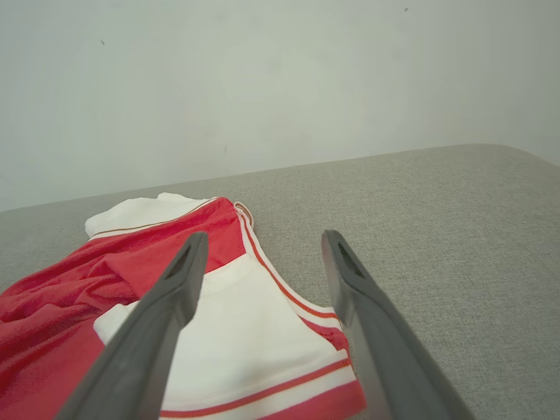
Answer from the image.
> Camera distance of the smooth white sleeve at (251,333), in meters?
about 0.18 m
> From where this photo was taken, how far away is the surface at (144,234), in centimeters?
about 30 cm
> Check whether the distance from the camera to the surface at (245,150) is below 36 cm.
no
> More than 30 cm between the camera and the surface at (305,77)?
yes
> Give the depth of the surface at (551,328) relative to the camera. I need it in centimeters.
about 17 cm
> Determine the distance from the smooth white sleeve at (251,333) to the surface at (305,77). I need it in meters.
about 0.53 m
